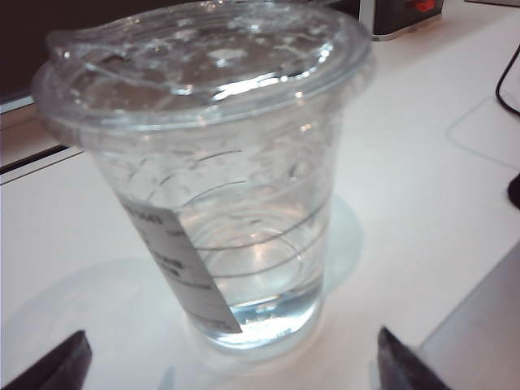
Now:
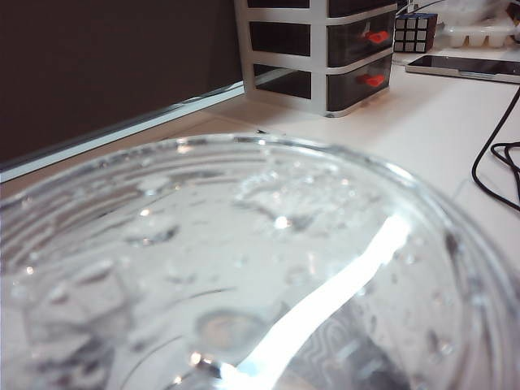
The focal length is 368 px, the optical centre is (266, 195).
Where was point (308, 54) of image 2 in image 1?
out of view
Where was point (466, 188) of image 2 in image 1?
[487, 104]
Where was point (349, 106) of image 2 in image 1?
[396, 31]
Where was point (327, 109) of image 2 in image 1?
[373, 32]
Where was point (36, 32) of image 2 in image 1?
out of view
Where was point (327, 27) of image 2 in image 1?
out of view
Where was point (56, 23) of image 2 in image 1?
out of view
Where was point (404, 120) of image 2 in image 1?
[447, 45]
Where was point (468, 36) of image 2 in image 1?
out of view
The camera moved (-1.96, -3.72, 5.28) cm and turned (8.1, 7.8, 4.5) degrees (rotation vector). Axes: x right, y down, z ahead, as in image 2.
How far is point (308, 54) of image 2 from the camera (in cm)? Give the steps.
In image 1: out of view, so can't triangulate
Estimated depth ~ 42.5 cm
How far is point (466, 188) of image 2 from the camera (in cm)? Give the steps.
In image 1: (487, 104)
Lens distortion: small
Corrected for the turn = (487, 104) rotated by (-8.1, -7.8, -4.5) degrees = (414, 148)
Disparity in x = 414 - 466 = -52 px
Pixels from centre = 414 - 266 = 148 px
Depth = (focal length * move right - pixels from centre * move ahead) / disparity = (368 * (-1.96) - 148 * 5.28) / (-52) = (-721.28 - 781.44) / (-52) = -1502.72 / (-52) = 28.9 cm
